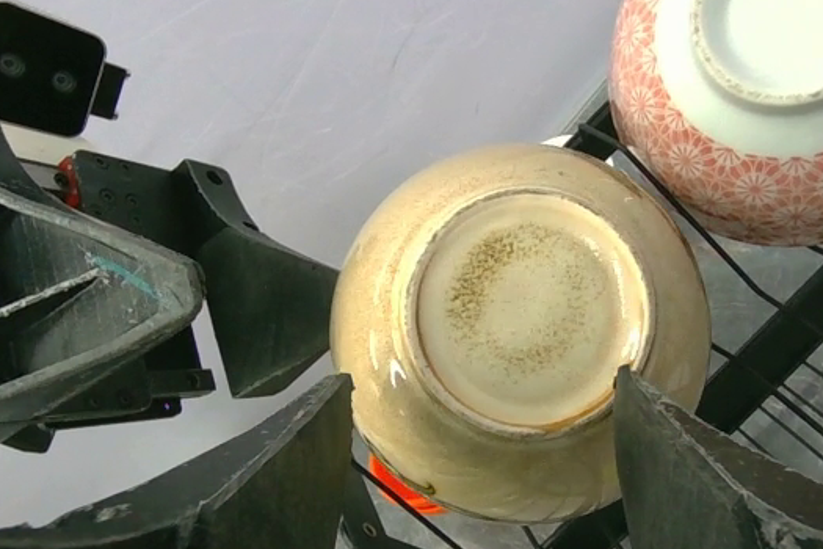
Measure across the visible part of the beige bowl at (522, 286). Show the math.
True size ≈ 9.8 cm
Edges: (397, 476), (634, 185)
Size in pixels = √((634 - 397)² + (476 - 185)²) = 375 px
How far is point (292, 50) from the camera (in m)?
0.583
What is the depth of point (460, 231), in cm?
16.1
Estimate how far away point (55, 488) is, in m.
0.651
